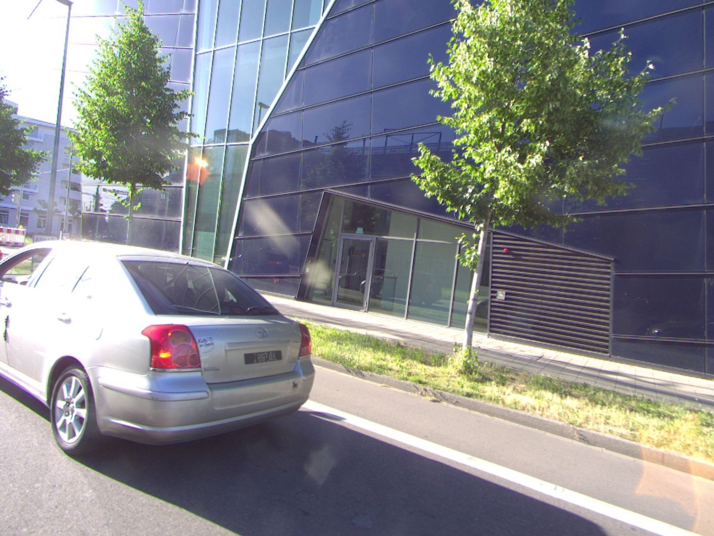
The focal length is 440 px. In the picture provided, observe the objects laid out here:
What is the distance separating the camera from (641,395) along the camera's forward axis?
6.97m

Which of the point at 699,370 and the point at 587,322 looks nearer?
the point at 699,370

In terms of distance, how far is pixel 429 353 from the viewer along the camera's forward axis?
8453 mm

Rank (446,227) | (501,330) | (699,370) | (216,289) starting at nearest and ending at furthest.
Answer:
(216,289)
(699,370)
(501,330)
(446,227)

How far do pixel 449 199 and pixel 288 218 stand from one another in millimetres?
8796

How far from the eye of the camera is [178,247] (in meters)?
18.3

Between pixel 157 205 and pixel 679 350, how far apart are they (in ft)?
61.8

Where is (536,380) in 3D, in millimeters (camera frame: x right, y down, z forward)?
(2922, 1756, 7034)

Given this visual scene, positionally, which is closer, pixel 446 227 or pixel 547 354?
pixel 547 354

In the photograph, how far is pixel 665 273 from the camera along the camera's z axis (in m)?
9.17

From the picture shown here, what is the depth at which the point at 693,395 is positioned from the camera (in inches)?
287

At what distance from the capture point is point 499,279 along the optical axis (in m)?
11.1

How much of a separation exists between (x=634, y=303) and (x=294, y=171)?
1066 centimetres

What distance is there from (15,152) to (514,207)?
19066mm

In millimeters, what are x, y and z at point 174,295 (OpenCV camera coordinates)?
(-1479, 214, 3612)

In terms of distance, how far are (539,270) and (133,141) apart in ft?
34.7

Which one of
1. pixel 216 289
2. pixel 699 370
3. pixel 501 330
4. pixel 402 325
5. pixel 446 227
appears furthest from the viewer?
pixel 446 227

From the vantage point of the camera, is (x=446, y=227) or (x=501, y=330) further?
(x=446, y=227)

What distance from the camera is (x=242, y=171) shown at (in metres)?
16.5

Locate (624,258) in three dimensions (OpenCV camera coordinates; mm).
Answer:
(5929, -205, 9595)

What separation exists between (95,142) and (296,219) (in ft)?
19.9

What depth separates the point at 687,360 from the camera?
29.1ft

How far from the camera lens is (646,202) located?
9395 millimetres
